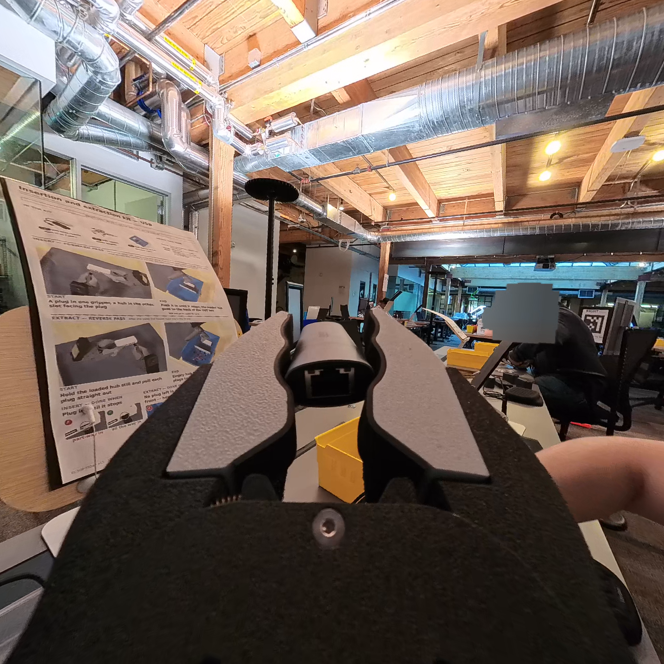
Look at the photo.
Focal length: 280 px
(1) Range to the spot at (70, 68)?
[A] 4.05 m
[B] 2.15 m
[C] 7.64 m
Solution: [B]
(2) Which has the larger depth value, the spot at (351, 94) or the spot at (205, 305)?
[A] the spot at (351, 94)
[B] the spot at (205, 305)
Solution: [A]
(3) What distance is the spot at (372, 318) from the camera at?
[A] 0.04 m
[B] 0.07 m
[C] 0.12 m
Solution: [C]
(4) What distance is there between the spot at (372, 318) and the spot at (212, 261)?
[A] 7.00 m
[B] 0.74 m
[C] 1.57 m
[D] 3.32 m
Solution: [D]
